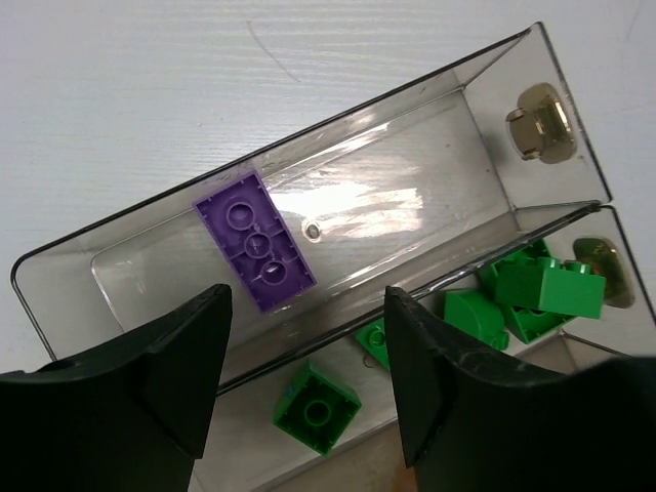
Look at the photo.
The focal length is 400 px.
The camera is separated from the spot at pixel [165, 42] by 204 mm.
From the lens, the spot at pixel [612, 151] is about 235 mm away.
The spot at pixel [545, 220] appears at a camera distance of 191 mm.
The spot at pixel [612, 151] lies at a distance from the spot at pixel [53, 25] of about 312 mm.
